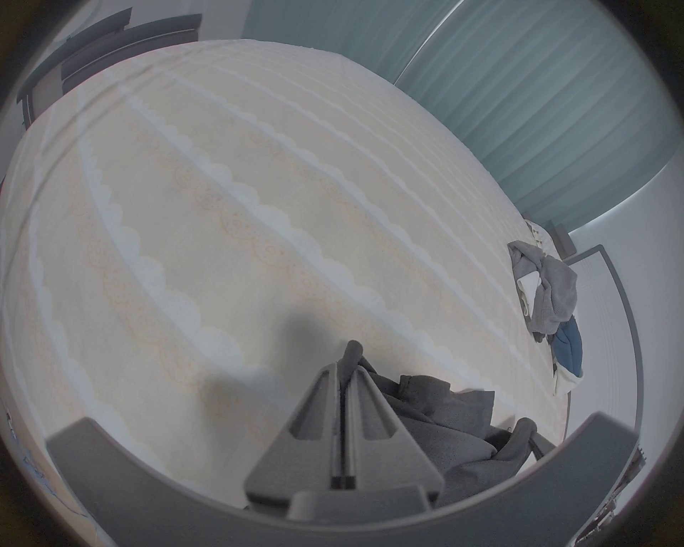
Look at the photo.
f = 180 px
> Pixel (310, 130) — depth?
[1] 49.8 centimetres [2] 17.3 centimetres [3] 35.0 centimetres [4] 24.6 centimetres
[2]
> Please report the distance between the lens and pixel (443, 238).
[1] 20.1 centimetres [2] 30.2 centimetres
[1]
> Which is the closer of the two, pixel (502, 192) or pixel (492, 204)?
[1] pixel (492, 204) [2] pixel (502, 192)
[1]
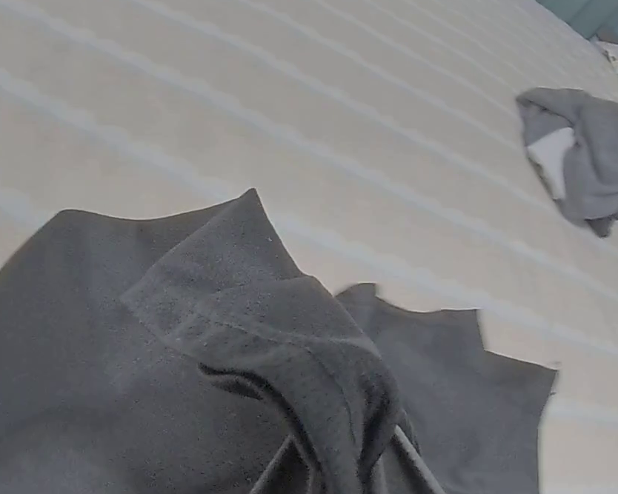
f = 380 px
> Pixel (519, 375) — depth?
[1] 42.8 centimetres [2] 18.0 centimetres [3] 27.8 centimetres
[3]
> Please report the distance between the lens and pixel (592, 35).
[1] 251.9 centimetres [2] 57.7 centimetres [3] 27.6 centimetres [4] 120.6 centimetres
[4]
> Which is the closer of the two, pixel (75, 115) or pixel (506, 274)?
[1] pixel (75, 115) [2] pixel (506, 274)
[1]
